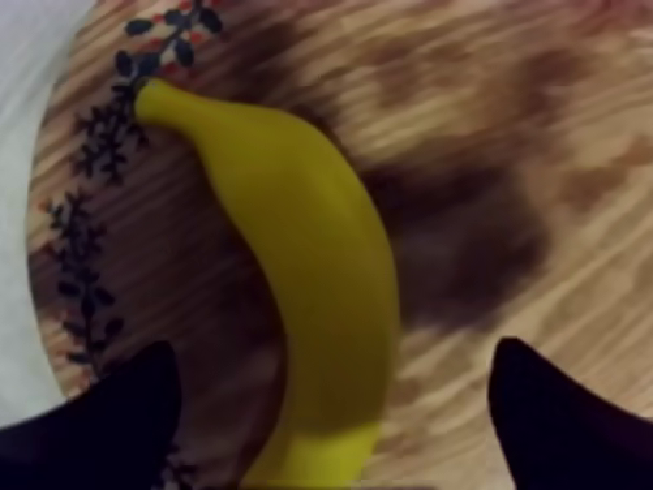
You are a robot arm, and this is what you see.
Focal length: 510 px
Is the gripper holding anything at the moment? No, its dark fingers are open and not gripping anything.
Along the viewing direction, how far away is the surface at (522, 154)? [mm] 144 millimeters
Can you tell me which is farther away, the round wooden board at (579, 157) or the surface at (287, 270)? the round wooden board at (579, 157)
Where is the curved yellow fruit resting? The banana is lying on a surface with a wood-grain look.
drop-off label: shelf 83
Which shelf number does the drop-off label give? The drop-off label gives shelf 83.
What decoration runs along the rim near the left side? Dark leafy sprigs with small red accents
